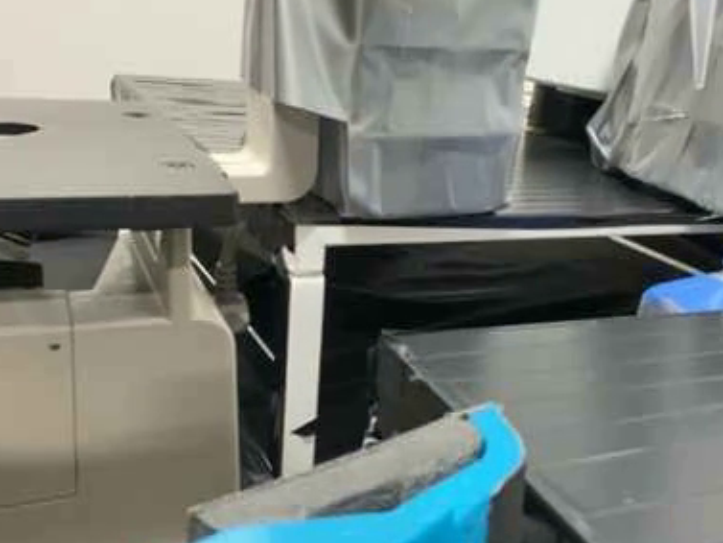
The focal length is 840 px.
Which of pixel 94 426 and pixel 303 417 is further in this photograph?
pixel 303 417

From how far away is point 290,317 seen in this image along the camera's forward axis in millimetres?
370

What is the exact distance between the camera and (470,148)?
37.1cm

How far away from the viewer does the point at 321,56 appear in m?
0.34

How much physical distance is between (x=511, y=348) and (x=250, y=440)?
218mm

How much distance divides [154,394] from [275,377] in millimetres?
69

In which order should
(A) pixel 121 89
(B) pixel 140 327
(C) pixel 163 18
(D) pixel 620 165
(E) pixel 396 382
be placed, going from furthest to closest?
(C) pixel 163 18 > (A) pixel 121 89 > (D) pixel 620 165 > (B) pixel 140 327 > (E) pixel 396 382

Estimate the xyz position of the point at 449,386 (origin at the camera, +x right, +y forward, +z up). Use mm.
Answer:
(23, 213, -30)

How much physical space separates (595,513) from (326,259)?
0.749 ft

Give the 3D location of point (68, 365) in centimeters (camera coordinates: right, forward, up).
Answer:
(-11.1, 32.3, -3.6)

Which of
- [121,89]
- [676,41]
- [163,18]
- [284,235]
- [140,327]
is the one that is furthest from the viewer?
[163,18]

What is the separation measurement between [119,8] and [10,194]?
0.73m

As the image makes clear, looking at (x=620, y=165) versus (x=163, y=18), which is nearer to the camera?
(x=620, y=165)

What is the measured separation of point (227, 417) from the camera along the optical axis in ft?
1.15

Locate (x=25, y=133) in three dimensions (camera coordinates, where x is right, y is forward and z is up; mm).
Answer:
(-141, 367, 58)

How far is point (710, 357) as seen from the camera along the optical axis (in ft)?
0.80

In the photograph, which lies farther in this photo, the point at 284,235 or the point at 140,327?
the point at 284,235

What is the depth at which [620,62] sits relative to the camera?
20.79 inches

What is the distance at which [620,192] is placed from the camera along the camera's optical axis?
0.47 metres

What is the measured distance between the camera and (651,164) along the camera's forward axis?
0.47 meters

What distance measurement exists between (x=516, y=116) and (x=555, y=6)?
0.29 meters

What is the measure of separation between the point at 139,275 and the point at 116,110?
0.10 metres

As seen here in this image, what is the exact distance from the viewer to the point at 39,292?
0.34m
